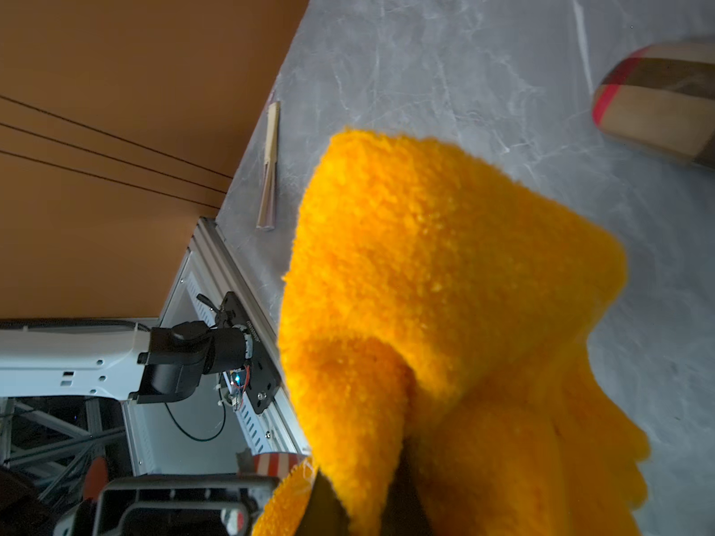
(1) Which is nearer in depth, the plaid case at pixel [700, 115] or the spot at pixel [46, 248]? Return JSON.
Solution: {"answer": "plaid case at pixel [700, 115]"}
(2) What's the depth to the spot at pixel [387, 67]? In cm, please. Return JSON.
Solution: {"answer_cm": 37.9}
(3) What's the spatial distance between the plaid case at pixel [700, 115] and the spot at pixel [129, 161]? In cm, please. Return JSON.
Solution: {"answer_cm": 71.1}
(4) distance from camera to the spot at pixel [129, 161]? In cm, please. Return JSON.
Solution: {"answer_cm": 53.4}
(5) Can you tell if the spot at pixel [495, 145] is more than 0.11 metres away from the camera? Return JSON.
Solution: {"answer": true}
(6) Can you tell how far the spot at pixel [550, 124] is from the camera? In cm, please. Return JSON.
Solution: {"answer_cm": 25.6}
